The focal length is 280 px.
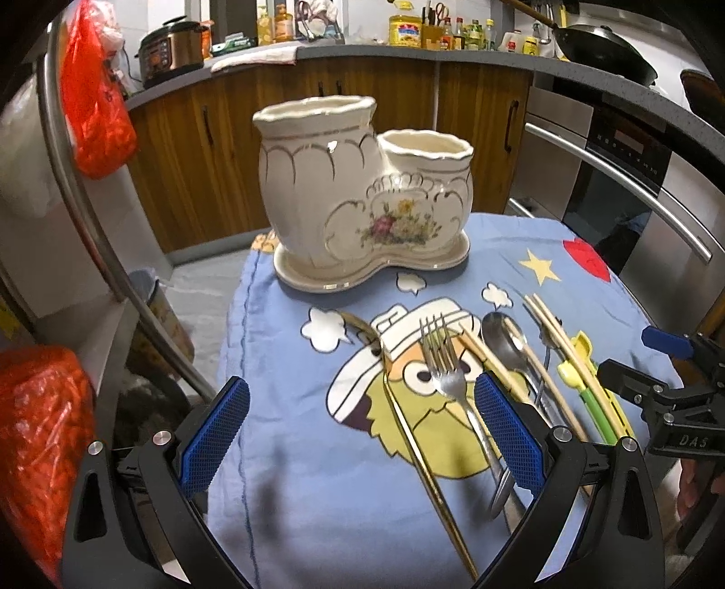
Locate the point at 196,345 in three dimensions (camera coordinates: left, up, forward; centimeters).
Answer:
(55.9, -15.4, 80.6)

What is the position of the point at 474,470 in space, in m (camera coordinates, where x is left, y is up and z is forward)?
(-0.068, -0.105, 0.138)

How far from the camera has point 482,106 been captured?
63.0 centimetres

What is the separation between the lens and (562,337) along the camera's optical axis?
19.1cm

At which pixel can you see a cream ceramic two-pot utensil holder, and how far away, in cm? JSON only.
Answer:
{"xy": [362, 190], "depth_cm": 17.2}

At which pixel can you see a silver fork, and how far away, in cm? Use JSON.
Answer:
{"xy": [447, 367], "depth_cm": 19.1}

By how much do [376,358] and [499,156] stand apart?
2.429 feet

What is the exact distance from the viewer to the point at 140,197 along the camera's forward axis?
0.786m

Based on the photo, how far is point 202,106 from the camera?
65.4 centimetres

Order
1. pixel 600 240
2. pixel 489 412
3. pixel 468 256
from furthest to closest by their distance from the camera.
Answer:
pixel 600 240
pixel 468 256
pixel 489 412

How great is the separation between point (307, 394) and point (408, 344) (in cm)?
8.3

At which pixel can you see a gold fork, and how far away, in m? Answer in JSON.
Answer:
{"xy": [408, 421], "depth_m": 0.163}

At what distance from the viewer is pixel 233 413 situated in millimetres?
93

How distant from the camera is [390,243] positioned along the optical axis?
22.5cm

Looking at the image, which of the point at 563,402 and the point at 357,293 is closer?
the point at 563,402

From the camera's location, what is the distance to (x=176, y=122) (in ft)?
2.142

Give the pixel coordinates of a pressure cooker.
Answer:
[174,49]

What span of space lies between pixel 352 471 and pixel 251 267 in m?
0.204

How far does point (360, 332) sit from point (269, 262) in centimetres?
11.9

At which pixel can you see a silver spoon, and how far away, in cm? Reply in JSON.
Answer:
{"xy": [503, 340], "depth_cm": 19.4}

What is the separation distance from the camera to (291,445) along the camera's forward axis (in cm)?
15.0

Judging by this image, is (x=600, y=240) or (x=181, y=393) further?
(x=181, y=393)

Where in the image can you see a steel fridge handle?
[91, 217]
